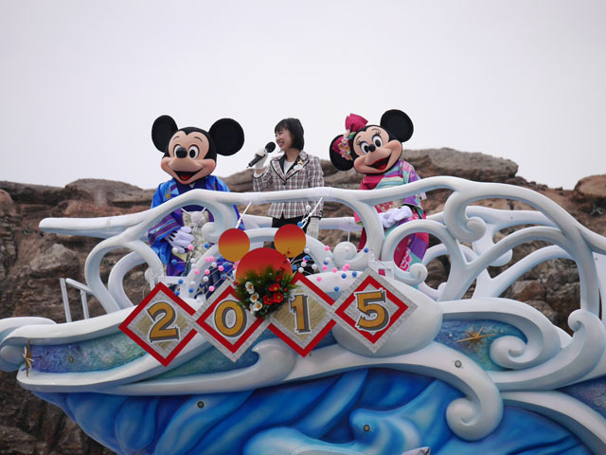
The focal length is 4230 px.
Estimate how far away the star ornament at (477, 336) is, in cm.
3220.0
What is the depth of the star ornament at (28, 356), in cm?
3280.0
